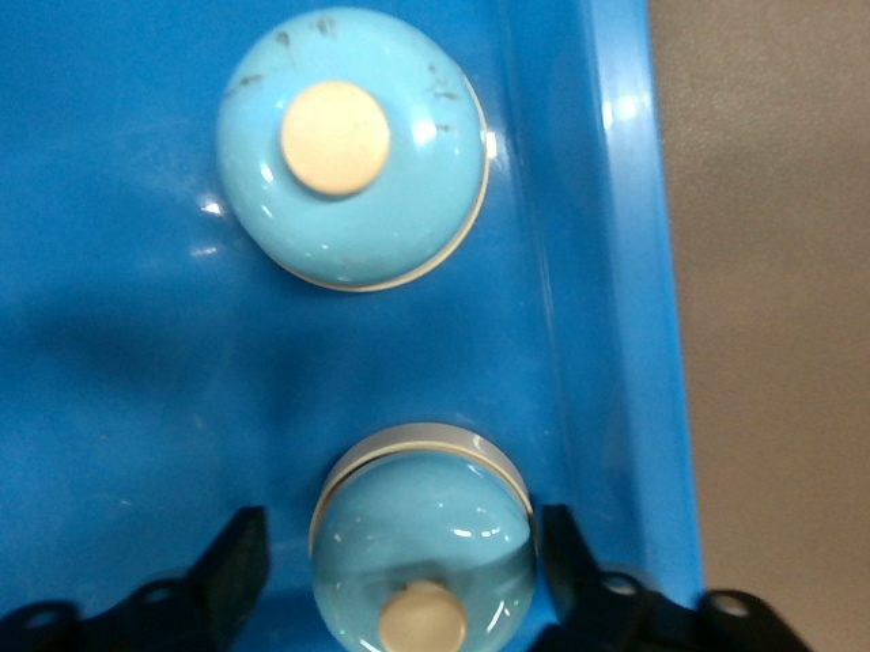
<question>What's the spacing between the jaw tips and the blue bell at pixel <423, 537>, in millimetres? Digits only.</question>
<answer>45</answer>
